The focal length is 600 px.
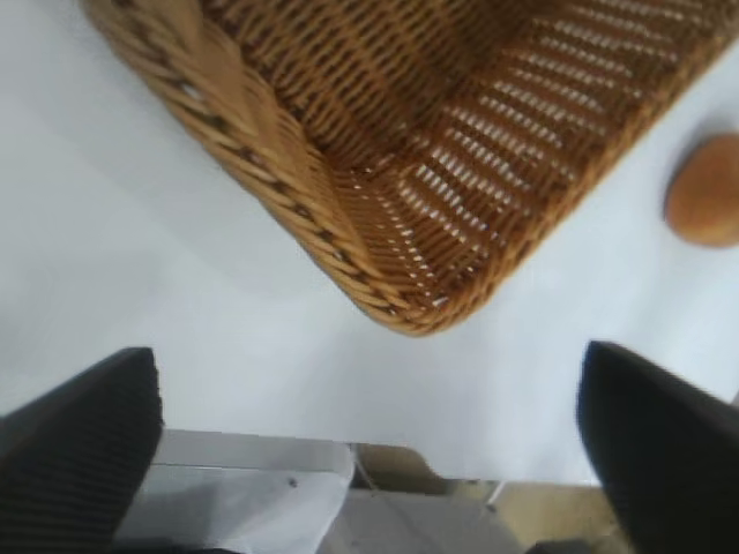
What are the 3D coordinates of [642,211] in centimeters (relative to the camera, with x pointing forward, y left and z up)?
(43.0, -19.0, 3.5)

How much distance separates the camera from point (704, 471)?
0.083m

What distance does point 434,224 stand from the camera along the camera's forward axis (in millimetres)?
265

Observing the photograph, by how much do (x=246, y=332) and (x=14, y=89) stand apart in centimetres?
14.7

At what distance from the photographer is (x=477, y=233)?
0.831 ft

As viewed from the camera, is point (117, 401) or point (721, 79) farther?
point (721, 79)

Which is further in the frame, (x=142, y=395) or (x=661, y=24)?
(x=661, y=24)

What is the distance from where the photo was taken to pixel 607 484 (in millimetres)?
113

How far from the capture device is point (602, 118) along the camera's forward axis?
256 mm

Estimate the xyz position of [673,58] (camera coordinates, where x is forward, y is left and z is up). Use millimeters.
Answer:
(258, -127, 87)

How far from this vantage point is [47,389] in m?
0.267

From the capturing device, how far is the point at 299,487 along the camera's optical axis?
621 millimetres

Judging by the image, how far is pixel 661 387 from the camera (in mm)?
98

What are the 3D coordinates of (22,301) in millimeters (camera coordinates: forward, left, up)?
(247, 146, -17)

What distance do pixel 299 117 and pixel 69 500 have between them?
19.4 centimetres

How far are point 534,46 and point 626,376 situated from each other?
22.7cm

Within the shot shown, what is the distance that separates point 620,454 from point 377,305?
0.388 feet

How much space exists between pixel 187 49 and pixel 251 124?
0.084 feet

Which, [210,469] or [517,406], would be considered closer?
[517,406]

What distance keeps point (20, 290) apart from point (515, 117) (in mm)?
225

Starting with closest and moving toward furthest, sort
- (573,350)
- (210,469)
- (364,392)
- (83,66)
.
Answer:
1. (83,66)
2. (364,392)
3. (573,350)
4. (210,469)

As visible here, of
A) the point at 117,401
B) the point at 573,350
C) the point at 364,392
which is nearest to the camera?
the point at 117,401

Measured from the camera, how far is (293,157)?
202mm
